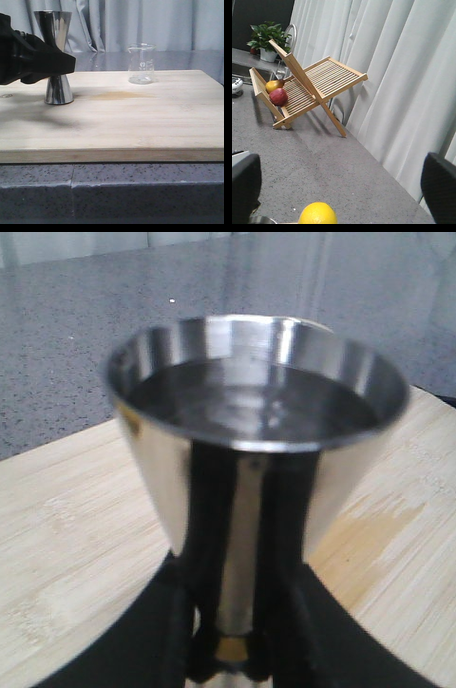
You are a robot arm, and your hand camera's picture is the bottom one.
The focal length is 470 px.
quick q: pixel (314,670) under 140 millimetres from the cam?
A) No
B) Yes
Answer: B) Yes
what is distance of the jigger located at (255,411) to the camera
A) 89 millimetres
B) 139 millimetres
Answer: A) 89 millimetres
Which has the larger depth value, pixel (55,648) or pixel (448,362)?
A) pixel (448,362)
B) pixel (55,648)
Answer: A) pixel (448,362)
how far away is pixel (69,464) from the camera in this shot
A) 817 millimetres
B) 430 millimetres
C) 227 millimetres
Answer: C) 227 millimetres
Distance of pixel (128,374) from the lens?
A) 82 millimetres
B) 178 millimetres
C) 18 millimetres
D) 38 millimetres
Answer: A) 82 millimetres
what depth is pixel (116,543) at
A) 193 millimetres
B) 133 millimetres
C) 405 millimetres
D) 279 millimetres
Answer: A) 193 millimetres
